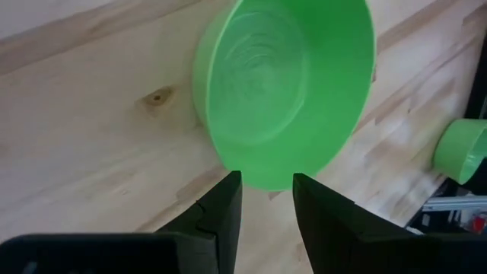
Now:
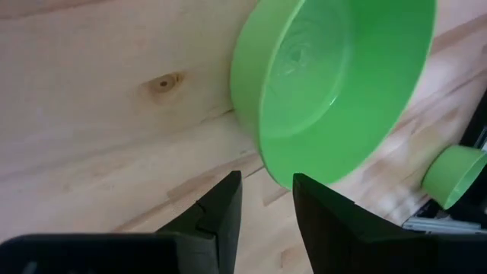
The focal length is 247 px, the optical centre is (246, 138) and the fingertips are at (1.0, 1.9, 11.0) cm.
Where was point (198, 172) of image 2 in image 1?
[199, 173]
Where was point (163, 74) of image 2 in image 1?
[155, 89]
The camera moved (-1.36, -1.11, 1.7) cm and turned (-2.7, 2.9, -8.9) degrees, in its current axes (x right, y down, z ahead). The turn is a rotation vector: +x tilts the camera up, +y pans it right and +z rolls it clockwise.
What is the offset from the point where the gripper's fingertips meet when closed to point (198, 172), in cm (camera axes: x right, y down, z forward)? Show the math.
In image 1: (199, 173)
Lens distortion: small
Without the rotation = (199, 173) rotated by (2.7, -2.9, 8.9) degrees = (182, 153)
Shift in y = 153 - 172 = -19 px
Pixels from centre = 153 - 138 = 15 px
Depth = (focal length * move down - pixels from centre * move ahead) / shift = (247 * (-1.11) - 15 * 1.7) / (-19) = (-274.17 - 25.5) / (-19) = -299.67 / (-19) = 15.8 cm
Right of the camera = (x - centre x) * depth / focal length = (198 - 246) * 15.8 / 247 = -3.1 cm
Down from the camera = (y - centre y) * depth / focal length = (172 - 138) * 15.8 / 247 = 2.2 cm
Offset = (right, down, depth) - fingertips = (-3.1, 2.2, 15.8) - (1.0, 1.9, 11.0) = (-4.1, 0.3, 4.8) cm
Between the fingers? no
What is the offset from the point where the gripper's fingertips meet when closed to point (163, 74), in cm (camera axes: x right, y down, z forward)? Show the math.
In image 1: (155, 89)
Lens distortion: small
Without the rotation = (155, 89) rotated by (2.7, -2.9, 8.9) degrees = (149, 61)
Shift in x = 149 - 163 = -14 px
Pixels from centre = 149 - 246 = -97 px
Depth = (focal length * move right - pixels from centre * move ahead) / shift = (247 * (-1.36) - (-97) * 1.7) / (-14) = (-335.92 - (-164.9)) / (-14) = -171.02 / (-14) = 12.2 cm
Right of the camera = (x - centre x) * depth / focal length = (163 - 246) * 12.2 / 247 = -4.1 cm
Down from the camera = (y - centre y) * depth / focal length = (74 - 138) * 12.2 / 247 = -3.2 cm
Offset = (right, down, depth) - fingertips = (-4.1, -3.2, 12.2) - (1.0, 1.9, 11.0) = (-5.1, -5.1, 1.2) cm
Between the fingers? no
